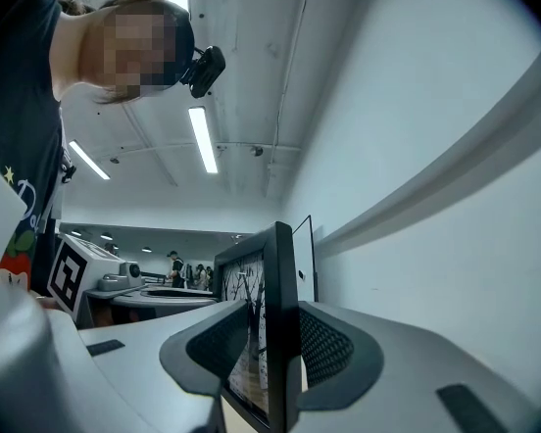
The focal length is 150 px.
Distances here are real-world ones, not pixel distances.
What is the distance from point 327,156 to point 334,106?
0.475m

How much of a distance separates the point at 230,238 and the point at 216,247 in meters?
0.488

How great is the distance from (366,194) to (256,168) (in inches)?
88.29

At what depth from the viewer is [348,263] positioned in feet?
3.773

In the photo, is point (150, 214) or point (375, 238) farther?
point (150, 214)

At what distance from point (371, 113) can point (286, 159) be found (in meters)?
1.716

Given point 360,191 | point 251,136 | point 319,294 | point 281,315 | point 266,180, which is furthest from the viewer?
point 266,180

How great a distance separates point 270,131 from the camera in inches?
78.48

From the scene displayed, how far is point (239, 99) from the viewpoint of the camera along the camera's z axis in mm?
1541

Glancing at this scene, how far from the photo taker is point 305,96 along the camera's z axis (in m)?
1.408

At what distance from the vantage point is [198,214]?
3.231 meters

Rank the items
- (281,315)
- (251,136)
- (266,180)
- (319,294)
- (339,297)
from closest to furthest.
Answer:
(281,315) → (339,297) → (319,294) → (251,136) → (266,180)

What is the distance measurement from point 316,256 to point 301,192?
0.913 m

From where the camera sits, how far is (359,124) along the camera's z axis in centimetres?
82.8

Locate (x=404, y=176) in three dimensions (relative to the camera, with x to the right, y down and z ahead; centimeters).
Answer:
(61.0, -19.3, 52.6)

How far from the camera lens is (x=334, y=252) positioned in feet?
4.568

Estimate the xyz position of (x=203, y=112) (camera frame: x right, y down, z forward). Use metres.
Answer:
(-0.718, -1.131, 1.338)

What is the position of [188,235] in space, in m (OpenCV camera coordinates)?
(-2.388, 0.533, 3.952)

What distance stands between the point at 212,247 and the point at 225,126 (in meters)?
3.147

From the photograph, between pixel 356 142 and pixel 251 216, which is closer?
pixel 356 142

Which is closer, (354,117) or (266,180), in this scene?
(354,117)

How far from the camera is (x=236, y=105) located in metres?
1.610

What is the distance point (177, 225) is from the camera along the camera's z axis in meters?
3.106
